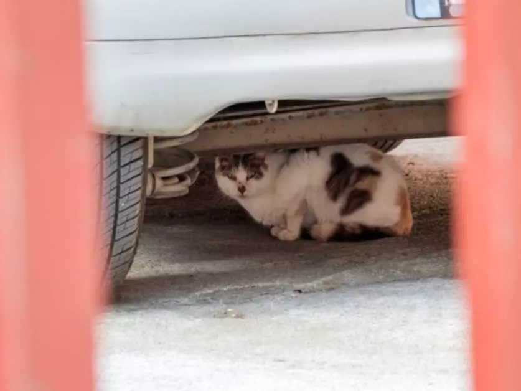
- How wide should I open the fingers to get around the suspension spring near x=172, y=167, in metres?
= 0.14
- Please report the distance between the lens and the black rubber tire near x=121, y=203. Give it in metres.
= 2.61
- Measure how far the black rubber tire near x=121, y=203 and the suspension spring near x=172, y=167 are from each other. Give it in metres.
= 0.35
